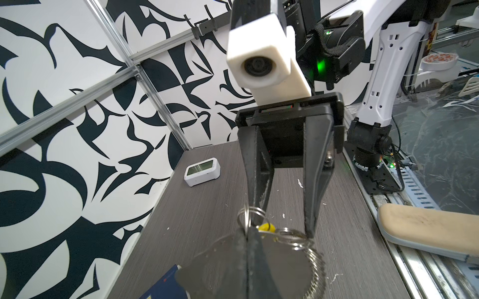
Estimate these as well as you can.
the blue book at pixel (167, 289) camera range (m) = 0.408
the white clock at pixel (203, 171) measured length (m) = 0.146
the white clock at pixel (203, 171) camera distance (m) = 0.650
the white clock at pixel (203, 171) measured width (m) = 0.081
